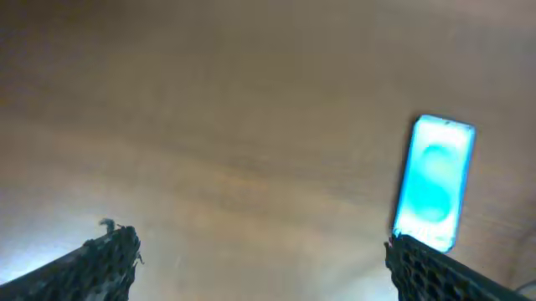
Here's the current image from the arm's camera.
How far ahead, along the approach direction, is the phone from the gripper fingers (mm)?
214 mm
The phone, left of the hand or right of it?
right
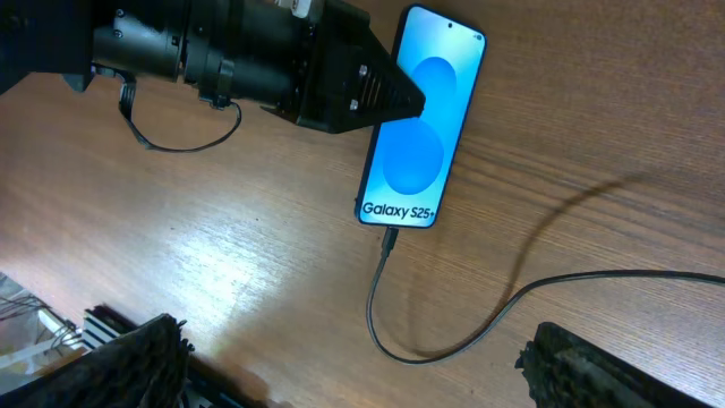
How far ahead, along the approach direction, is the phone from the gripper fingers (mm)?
213 mm
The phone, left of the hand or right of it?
right
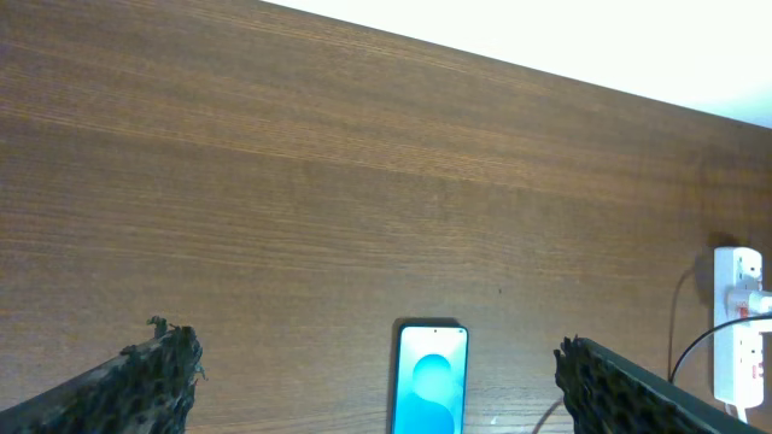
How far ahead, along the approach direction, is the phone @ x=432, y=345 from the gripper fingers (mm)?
228 mm
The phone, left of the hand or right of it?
right
